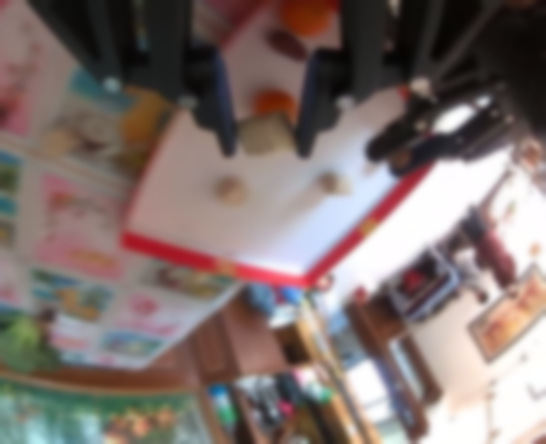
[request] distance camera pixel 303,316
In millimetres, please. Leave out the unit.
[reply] 2079
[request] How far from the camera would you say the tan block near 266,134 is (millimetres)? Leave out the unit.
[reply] 114
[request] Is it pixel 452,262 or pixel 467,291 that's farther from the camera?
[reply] pixel 467,291
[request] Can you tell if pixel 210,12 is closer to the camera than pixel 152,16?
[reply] No.
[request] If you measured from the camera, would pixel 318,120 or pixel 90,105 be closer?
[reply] pixel 318,120
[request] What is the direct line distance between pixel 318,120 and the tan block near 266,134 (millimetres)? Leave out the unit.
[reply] 32
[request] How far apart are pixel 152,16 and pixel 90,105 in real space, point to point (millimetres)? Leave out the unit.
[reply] 138
